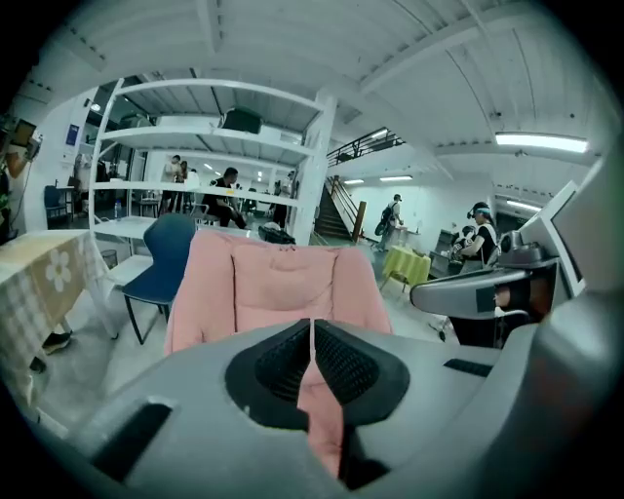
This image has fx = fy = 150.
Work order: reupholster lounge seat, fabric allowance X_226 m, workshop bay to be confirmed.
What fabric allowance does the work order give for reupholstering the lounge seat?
The fabric allowance is X_226 m.
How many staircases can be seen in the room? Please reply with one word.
One
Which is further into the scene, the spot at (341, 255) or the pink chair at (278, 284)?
The spot at (341, 255)
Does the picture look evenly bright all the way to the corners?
No, the corners are black around the round fisheye view.
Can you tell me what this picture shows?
It is a wide-angle view from behind a gripper facing a pink padded chair in a large indoor space, with white shelving, cloth-covered tables and several people in the background.
